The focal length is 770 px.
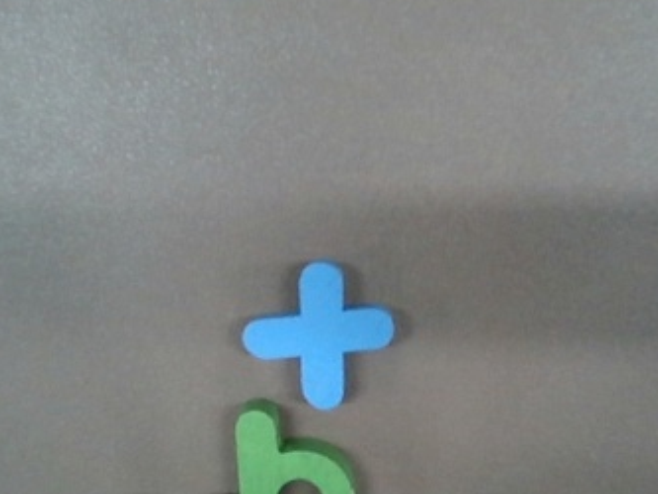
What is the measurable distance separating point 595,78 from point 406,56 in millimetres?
38

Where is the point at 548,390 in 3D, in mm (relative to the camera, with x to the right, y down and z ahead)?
(46, 30, 158)

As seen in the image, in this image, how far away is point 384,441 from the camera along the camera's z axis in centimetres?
16.2

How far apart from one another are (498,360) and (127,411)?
0.080 m

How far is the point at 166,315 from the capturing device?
16.2cm

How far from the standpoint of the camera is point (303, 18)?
15.3 cm

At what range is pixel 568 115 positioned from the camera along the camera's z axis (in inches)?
5.96

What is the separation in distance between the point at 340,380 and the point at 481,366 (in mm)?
30

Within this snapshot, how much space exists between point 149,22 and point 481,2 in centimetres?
6.5

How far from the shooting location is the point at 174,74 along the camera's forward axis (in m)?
0.156

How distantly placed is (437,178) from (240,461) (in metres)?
0.071

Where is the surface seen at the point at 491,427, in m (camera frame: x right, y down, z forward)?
(0.035, 0.039, 0.159)

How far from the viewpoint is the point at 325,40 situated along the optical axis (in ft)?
0.503

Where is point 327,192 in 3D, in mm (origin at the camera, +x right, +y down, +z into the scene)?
(0, -11, 157)

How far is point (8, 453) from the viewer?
167mm

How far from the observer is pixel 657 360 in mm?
155

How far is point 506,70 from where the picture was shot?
0.497 ft

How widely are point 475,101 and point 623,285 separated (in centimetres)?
4.8
